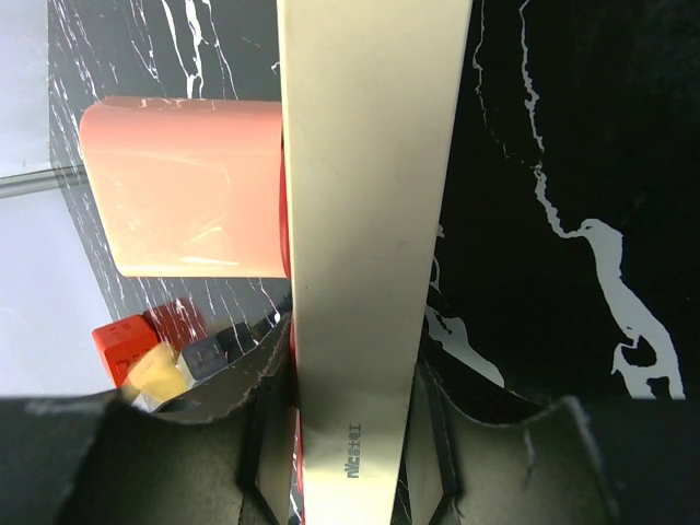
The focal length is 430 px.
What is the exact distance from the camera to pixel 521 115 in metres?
0.097

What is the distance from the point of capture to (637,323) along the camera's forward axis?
0.092 metres

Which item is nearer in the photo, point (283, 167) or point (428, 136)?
point (428, 136)

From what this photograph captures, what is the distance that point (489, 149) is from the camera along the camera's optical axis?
0.106 meters

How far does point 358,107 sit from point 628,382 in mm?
86

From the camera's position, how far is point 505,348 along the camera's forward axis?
0.121 m

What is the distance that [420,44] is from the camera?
66mm

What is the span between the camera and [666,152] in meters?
0.078

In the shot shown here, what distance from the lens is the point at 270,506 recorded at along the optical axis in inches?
3.39

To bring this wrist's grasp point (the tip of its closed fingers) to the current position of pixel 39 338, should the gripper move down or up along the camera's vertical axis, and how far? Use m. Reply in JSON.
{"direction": "down", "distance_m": 0.113}

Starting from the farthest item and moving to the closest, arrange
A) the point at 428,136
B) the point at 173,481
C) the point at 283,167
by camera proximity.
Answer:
the point at 283,167, the point at 428,136, the point at 173,481

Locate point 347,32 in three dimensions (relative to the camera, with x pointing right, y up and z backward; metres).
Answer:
(-0.001, 0.036, -0.065)

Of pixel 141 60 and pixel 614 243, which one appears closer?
pixel 614 243

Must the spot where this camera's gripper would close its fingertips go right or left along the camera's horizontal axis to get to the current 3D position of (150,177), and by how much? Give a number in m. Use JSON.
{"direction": "left", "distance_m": 0.043}

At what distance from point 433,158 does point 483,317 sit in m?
0.064

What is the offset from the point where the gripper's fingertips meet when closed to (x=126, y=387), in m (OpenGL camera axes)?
(-0.205, -0.090, -0.236)

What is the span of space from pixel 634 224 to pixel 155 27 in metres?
0.256

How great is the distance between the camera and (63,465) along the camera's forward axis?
32mm

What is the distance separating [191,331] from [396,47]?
363 millimetres

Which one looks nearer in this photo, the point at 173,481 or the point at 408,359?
the point at 173,481

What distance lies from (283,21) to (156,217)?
55mm

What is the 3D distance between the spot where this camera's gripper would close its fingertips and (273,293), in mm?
87

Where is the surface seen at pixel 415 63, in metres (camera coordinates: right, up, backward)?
(0.010, 0.032, -0.067)

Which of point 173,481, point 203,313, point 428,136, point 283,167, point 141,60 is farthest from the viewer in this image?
point 203,313

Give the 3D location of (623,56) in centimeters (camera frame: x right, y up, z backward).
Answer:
(5.0, 3.9, -7.9)

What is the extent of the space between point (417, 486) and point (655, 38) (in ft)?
0.335

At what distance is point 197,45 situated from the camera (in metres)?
0.203
